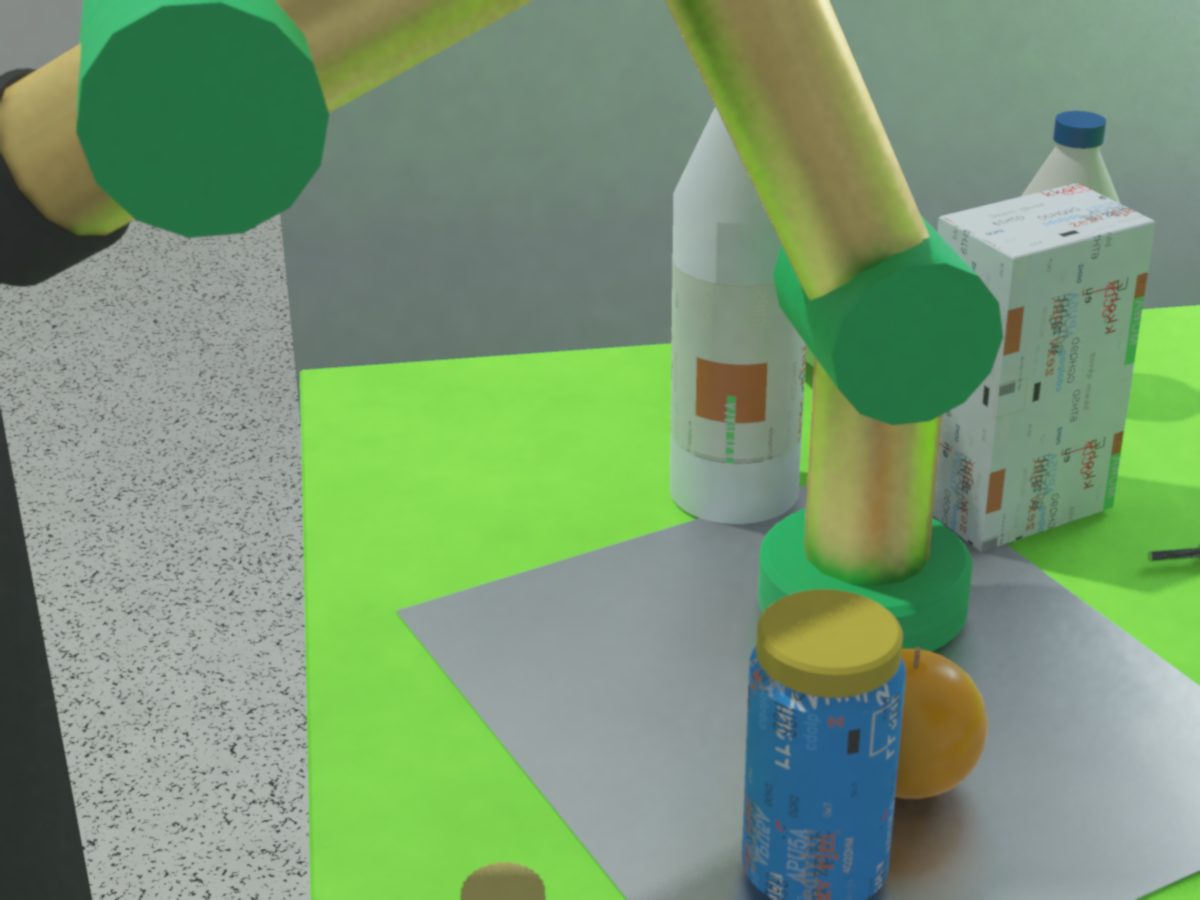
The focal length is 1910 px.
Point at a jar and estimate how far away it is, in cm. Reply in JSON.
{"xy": [822, 746], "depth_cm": 77.3}
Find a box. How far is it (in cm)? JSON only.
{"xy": [1046, 363], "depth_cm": 102.6}
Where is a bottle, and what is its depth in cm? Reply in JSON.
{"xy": [730, 347], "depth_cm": 104.1}
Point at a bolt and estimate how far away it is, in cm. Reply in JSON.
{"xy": [1174, 554], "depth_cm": 105.7}
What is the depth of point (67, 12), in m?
3.494
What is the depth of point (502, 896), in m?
0.798
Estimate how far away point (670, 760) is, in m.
0.914
